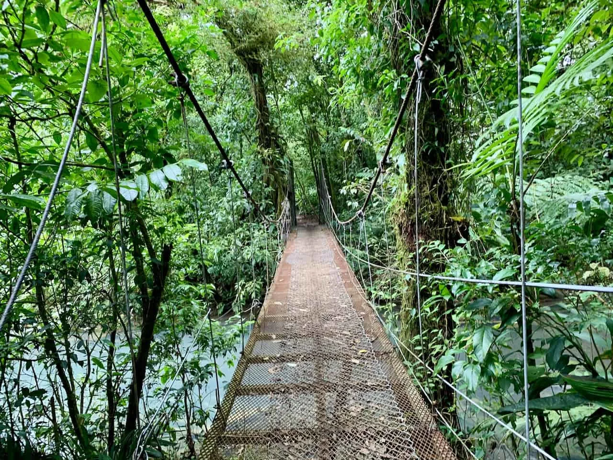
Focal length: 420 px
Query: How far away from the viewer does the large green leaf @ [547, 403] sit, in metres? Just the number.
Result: 1.90
